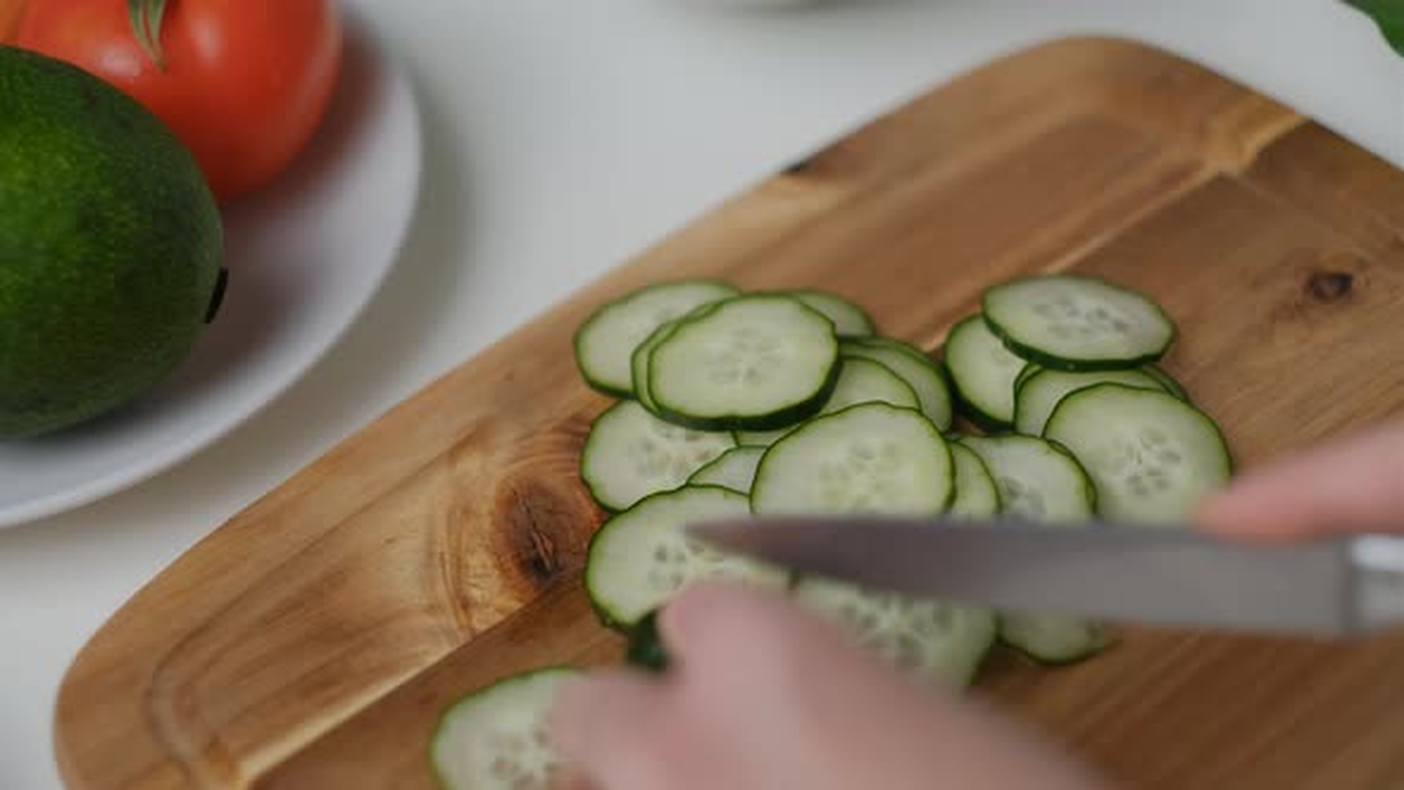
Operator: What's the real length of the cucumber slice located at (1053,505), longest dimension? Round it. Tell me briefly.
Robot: 2 inches or so.
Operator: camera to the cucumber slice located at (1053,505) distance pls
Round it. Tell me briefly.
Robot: 21 inches, roughly.
